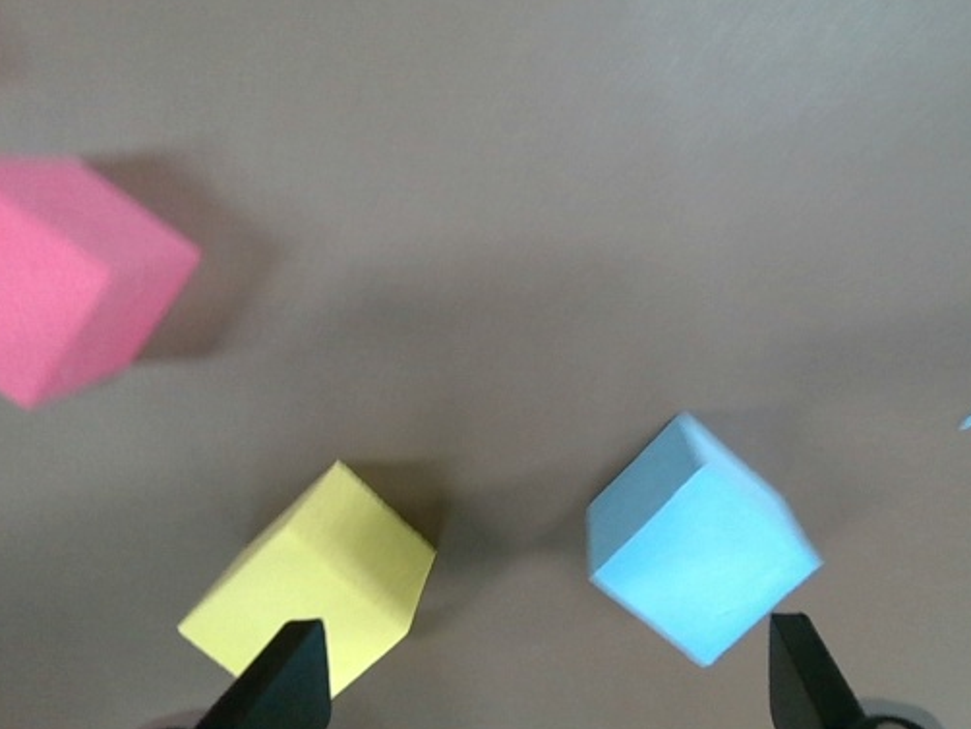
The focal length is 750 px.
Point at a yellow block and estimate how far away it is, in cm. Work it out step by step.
Position in the image: (337, 561)
Endpoints: (255, 541), (378, 658)
Size in the image = √((378 − 255)² + (658 − 541)²) = 170 px
Real size ≈ 6.3 cm
Depth = focal length × real size / size in the image = 750 × 6.3 / 170 = 27.8 cm
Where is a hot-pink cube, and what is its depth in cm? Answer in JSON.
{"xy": [80, 271], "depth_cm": 24.3}
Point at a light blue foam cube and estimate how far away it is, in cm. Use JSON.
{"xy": [699, 548], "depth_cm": 27.2}
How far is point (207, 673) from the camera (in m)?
0.347
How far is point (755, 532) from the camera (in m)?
0.272
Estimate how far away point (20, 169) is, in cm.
26.1
